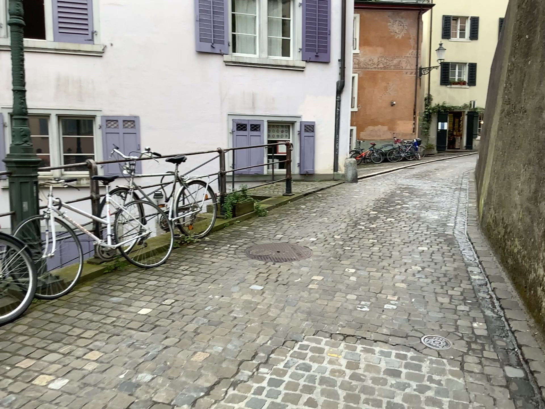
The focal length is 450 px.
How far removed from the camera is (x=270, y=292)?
12.0ft

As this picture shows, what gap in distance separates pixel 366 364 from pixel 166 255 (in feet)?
8.29

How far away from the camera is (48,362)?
258cm

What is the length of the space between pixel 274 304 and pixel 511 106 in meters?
2.79

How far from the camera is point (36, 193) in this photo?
3.53 metres

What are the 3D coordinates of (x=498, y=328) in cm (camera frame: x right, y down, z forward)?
(153, 82, 301)

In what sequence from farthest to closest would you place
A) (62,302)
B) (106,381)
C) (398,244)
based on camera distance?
(398,244) > (62,302) > (106,381)

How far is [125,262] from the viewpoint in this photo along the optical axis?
4328mm

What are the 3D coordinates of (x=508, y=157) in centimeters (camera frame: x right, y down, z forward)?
(218, -43, 410)

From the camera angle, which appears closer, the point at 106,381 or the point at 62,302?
the point at 106,381

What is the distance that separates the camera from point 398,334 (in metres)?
2.94

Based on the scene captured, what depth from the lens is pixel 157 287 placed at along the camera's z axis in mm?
3725

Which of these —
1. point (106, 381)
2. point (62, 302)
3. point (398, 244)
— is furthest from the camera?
point (398, 244)

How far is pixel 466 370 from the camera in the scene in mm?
2529

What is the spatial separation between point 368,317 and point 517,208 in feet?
5.24

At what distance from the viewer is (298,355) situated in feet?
8.79

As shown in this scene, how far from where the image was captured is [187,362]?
2.61 meters

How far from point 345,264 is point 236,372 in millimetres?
2075

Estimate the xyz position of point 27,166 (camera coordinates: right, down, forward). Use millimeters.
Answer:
(-1843, -295, 3473)

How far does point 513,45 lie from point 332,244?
2552 millimetres

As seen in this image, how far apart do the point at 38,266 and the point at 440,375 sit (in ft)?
9.53
